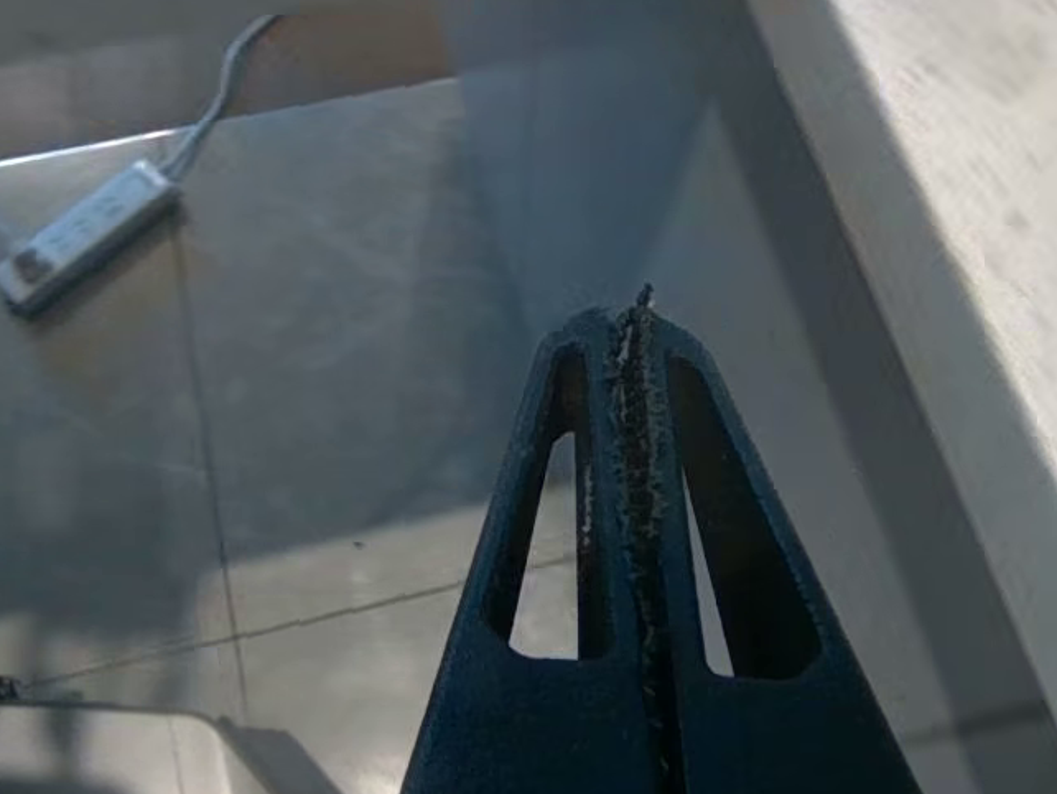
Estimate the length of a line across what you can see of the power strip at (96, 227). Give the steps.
True span ≈ 20.2 cm
Opposite edges: (5, 296), (166, 175)
Span in the image = √((166 − 5)² + (296 − 175)²) = 201 px
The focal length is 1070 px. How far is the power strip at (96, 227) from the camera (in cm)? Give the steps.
Depth = focal length × true span / span in the image = 1070 × 20.2 / 201 = 107.5 cm
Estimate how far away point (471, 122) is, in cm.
115.3
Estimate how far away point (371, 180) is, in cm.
116.2
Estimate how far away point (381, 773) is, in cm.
95.2
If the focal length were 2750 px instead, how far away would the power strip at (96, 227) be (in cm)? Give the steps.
Depth = focal length × true span / span in the image = 2750 × 20.2 / 201 = 276.4 cm
